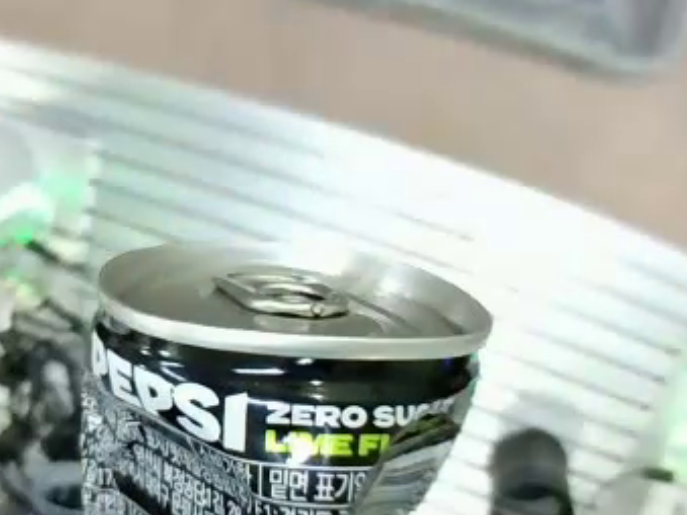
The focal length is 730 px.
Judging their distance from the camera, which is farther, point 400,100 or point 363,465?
point 400,100

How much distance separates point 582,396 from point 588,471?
8.2 cm

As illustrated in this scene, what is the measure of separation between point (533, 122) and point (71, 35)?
33.4 centimetres

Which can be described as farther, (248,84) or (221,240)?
(221,240)

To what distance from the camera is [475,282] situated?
2.180ft

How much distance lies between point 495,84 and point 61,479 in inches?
24.20

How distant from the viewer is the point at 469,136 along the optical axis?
0.488 metres

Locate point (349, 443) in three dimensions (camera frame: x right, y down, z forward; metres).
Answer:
(0.001, 0.023, 0.091)

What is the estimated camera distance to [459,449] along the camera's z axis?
70.8 cm

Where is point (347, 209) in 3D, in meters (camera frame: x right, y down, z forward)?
(0.004, -0.043, 0.667)

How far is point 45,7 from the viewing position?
0.506 metres

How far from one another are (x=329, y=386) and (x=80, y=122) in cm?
66.0

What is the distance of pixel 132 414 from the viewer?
0.096 metres

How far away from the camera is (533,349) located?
67.2 cm

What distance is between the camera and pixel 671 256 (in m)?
0.628

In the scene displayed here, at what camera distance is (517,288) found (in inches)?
26.02

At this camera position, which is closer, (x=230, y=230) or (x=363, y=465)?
(x=363, y=465)

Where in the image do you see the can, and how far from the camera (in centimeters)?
(268, 440), 9.0 centimeters
